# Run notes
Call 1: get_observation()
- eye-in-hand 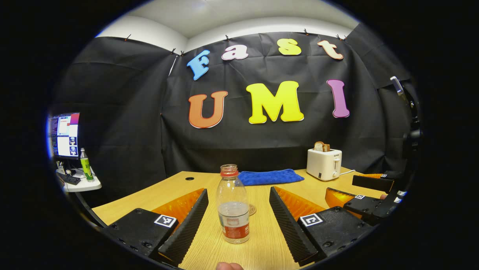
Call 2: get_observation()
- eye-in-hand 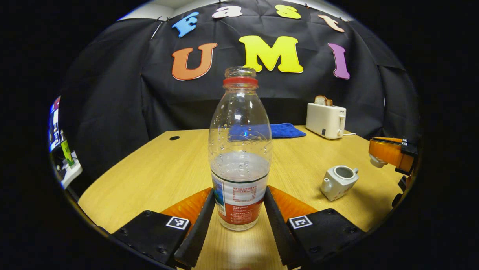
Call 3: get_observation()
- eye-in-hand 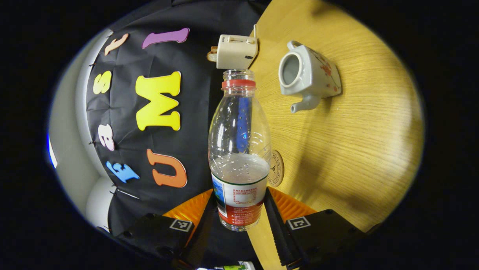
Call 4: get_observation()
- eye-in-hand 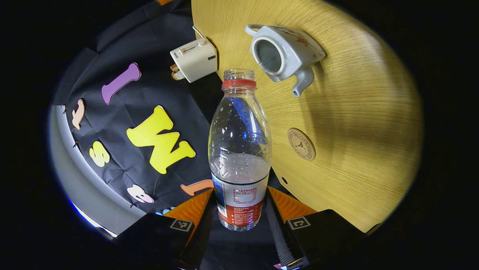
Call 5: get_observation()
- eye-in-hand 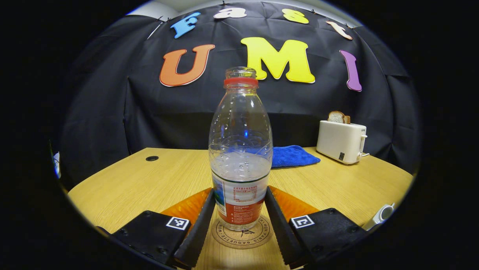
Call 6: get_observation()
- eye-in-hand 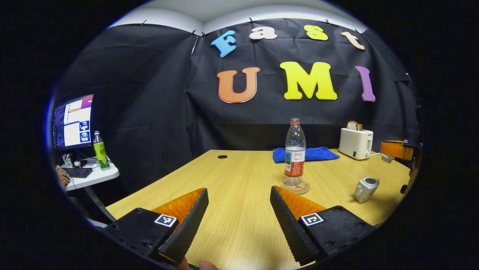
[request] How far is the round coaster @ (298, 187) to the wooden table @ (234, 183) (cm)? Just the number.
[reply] 20.1
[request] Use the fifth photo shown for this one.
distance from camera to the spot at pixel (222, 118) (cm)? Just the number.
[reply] 10.2
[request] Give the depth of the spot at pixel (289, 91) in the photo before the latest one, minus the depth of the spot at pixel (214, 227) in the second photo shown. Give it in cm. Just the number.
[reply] 32.2
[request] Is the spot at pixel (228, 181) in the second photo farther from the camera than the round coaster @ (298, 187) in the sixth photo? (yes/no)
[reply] No
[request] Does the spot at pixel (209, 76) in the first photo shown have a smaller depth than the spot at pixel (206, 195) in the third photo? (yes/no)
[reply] No
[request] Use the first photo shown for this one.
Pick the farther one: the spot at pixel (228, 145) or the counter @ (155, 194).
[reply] spot at pixel (228, 145)
